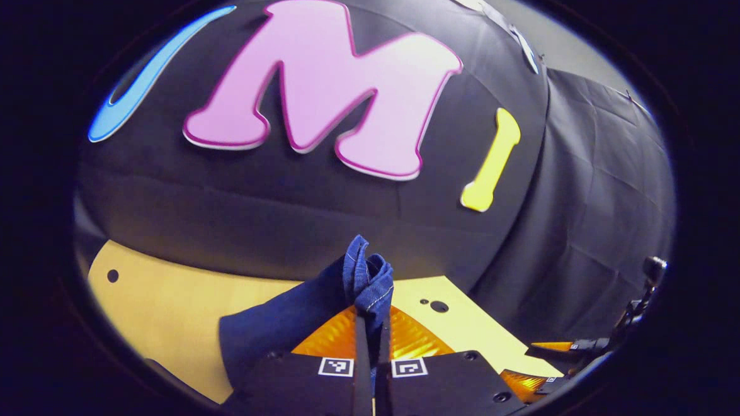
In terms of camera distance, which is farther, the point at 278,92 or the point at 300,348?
the point at 278,92

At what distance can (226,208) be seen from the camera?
276mm

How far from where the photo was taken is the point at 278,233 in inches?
13.22

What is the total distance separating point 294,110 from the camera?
224 mm

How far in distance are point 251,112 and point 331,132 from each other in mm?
120

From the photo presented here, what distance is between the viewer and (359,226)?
37.4cm

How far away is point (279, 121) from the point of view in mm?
234

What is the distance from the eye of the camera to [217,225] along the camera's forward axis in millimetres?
286

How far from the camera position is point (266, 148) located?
0.807 ft

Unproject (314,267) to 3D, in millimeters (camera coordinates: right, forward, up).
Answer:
(-121, 407, -146)

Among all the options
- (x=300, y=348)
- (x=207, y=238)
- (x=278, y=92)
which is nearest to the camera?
(x=300, y=348)

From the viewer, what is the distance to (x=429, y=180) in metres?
0.359

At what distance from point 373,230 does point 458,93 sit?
347 mm

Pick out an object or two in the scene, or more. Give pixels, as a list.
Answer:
- dark stand (652, 267)
- jeans (368, 280)

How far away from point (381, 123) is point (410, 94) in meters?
0.077

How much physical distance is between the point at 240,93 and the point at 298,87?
8.2 centimetres

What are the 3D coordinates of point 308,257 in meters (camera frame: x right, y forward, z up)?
(-0.127, 0.386, -0.113)
